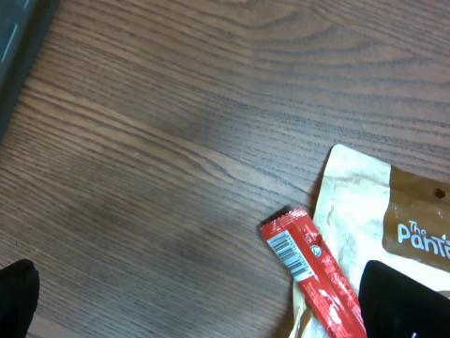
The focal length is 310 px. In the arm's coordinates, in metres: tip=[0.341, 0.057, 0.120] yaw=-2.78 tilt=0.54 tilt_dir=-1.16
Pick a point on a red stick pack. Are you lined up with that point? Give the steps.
Red stick pack: at (291, 234)
Where the gripper would land: (198, 230)
Gap right in the picture ≈ 0.062 m
Gap up in the picture ≈ 0.000 m
Picture right, in the arm's axes = (cos(yaw), sin(yaw)) = (cos(-2.78), sin(-2.78)) = (-0.935, -0.354)
Picture up, in the arm's axes = (-sin(yaw), cos(yaw)) = (0.354, -0.935)
Move = gap right × picture right + gap up × picture up = 0.062 × (-0.935, -0.354) + 0.000 × (0.354, -0.935) = (-0.058, -0.022) m
New position = tip + move = (0.341, 0.057) + (-0.058, -0.022) = (0.283, 0.035) m
Length of the move = √((-0.058)² + (-0.022)²) = 0.062 m
Lined up (within 0.02 m)? 0.062 ≥ 0.02, so no
